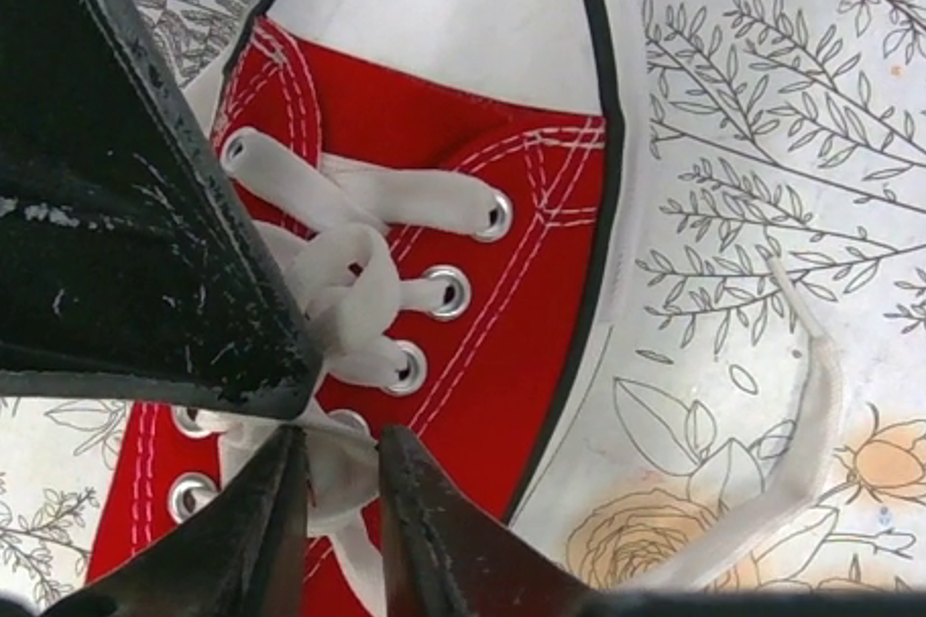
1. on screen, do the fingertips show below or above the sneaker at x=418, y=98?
below
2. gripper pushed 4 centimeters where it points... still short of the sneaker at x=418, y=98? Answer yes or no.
yes
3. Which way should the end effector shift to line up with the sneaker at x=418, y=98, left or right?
right
